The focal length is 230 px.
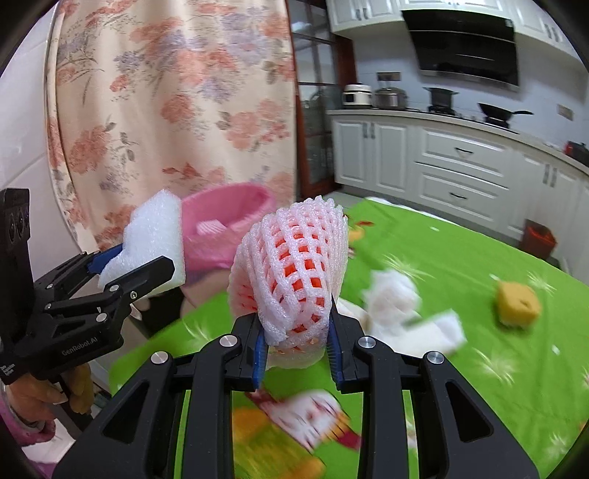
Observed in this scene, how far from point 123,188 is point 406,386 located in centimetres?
53.6

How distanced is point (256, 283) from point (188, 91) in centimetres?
50.5

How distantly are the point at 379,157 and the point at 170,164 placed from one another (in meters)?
1.588

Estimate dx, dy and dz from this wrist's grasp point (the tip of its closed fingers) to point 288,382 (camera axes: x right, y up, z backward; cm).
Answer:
(-0.8, -9.6, -5.9)

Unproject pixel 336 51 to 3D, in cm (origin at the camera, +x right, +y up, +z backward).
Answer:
(40.8, 192.4, -163.9)

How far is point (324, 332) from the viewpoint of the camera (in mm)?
93

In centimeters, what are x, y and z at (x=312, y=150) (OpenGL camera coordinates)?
(15.8, 88.7, -205.1)

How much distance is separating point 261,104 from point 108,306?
2.064 feet

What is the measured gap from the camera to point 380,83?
1709mm

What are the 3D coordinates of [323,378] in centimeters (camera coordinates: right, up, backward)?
(2.6, -12.7, -18.6)

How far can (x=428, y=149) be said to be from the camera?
1292mm

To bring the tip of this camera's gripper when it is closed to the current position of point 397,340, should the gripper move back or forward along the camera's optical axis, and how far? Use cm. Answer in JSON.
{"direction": "forward", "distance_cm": 5.3}

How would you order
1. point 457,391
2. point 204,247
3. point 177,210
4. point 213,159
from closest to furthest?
1. point 457,391
2. point 177,210
3. point 204,247
4. point 213,159

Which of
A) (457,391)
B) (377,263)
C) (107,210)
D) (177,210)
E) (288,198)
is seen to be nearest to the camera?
(457,391)

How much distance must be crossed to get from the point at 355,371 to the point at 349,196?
6.891 feet

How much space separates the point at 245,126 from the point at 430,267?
550mm

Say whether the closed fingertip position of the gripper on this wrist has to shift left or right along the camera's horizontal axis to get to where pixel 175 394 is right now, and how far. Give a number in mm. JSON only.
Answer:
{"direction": "left", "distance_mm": 43}

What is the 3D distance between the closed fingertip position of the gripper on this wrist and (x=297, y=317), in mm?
39

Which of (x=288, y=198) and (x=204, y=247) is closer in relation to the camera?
(x=204, y=247)

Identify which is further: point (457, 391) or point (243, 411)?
point (243, 411)

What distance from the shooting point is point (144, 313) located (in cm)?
46.5

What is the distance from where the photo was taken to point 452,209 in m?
1.341

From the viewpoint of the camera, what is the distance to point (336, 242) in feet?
0.411

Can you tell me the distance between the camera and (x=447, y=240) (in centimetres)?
32.9

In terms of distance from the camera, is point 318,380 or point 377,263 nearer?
point 318,380

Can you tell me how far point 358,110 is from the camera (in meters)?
1.536

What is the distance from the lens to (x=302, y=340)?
3.60 inches
